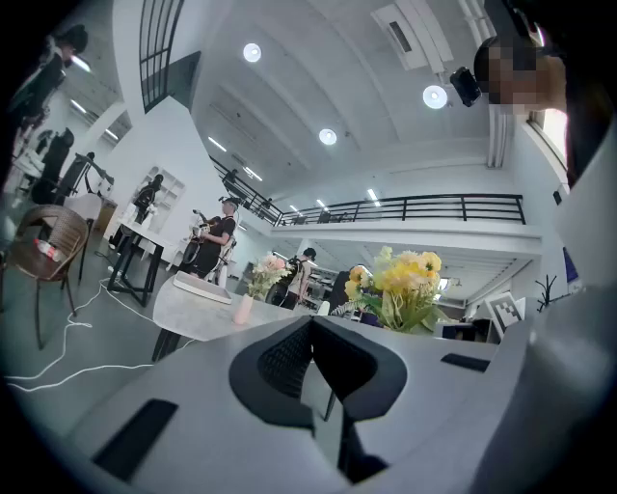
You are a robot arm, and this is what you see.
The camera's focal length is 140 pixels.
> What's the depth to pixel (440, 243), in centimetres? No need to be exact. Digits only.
210
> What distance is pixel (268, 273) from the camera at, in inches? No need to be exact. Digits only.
21
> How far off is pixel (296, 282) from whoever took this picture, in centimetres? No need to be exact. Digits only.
213
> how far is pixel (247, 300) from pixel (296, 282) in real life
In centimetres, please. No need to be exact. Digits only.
162
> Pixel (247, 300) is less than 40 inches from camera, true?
yep
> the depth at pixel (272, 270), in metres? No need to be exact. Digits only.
0.54
